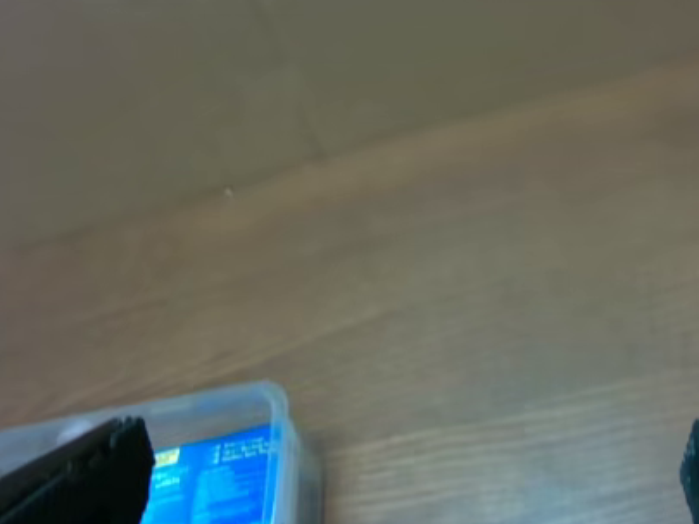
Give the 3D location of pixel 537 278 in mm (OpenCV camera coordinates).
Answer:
(163, 14, 471)

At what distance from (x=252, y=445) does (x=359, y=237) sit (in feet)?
0.849

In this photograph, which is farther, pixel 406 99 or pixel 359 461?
pixel 406 99

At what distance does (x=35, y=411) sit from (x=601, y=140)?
0.623 meters

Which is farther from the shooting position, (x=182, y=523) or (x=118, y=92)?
(x=118, y=92)

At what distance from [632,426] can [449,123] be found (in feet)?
1.336

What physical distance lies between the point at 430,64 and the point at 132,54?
12.18 inches

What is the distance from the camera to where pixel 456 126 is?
0.646 meters

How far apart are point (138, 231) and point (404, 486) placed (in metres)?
0.481

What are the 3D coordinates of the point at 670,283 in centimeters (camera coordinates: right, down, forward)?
(25.7, 1.8, 42.4)

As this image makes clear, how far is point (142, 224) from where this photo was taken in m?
0.728

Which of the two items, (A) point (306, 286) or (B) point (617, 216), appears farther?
(A) point (306, 286)

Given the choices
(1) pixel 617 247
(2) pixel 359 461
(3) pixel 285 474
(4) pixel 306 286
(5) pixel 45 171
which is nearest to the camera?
(3) pixel 285 474

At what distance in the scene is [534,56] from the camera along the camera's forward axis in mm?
597

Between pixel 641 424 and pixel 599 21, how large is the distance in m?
0.430

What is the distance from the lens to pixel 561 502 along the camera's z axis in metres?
0.356

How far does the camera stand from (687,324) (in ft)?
1.305

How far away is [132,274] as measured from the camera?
0.668 metres

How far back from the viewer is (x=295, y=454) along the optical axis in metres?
0.374

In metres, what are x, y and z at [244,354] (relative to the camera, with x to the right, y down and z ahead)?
(-0.095, 0.085, 0.532)

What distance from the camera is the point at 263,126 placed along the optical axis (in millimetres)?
655

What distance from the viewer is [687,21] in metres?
0.570

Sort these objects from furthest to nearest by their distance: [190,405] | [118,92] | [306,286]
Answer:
1. [118,92]
2. [306,286]
3. [190,405]
